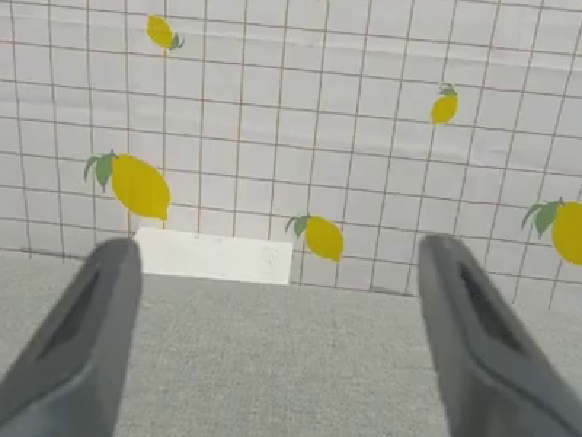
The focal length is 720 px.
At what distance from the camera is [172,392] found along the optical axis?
0.347 m

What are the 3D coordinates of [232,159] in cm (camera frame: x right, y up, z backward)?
(-8.3, 8.0, -94.2)

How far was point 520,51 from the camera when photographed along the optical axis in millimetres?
862

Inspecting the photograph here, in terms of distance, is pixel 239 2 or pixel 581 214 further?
pixel 581 214

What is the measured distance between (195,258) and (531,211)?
17.40 inches

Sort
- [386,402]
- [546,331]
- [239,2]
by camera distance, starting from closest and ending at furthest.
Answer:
[386,402], [546,331], [239,2]

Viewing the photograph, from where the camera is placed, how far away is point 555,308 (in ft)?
3.278

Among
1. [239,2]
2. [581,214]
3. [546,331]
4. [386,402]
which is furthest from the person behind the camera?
[581,214]

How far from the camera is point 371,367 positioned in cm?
38.0

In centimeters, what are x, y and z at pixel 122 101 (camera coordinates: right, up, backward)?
(-22.3, 15.5, -91.6)

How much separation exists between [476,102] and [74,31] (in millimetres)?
508

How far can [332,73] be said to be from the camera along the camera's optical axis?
34.95 inches

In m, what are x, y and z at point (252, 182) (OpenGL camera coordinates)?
(-0.057, 0.050, -0.955)

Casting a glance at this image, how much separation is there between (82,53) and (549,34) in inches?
22.42

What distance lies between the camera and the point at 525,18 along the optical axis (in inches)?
33.32

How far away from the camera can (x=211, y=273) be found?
36.07 inches

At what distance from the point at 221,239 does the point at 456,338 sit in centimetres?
90.0

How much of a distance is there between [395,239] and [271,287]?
53.0cm

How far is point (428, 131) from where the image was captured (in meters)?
0.911

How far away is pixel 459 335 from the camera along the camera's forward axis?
9.5 cm

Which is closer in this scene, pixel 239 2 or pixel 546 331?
pixel 546 331

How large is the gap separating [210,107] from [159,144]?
88 millimetres
